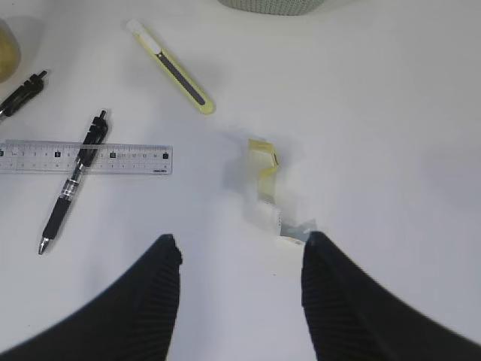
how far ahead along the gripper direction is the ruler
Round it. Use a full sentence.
To be level with the ruler, the gripper must still advance 0.23 meters.
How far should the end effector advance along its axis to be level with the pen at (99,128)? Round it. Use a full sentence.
Counting only the direction the gripper points, the pen at (99,128) is ahead of the jaw tips by 0.25 meters.
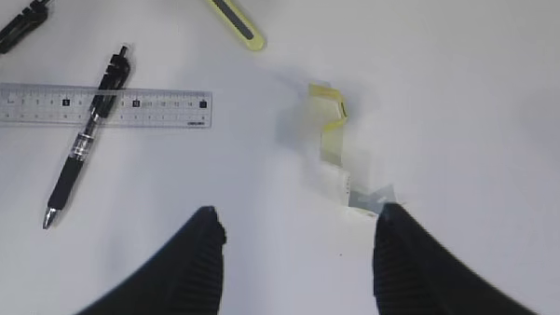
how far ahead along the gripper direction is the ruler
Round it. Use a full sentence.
To be level with the ruler, the gripper must still advance 0.22 meters.
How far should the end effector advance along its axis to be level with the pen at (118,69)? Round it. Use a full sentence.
Counting only the direction the gripper points, the pen at (118,69) is ahead of the jaw tips by 0.25 meters.
